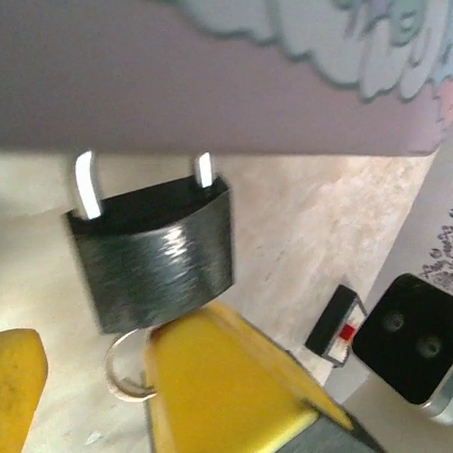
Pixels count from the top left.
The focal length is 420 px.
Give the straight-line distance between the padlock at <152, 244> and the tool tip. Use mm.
My estimate: 37 mm.
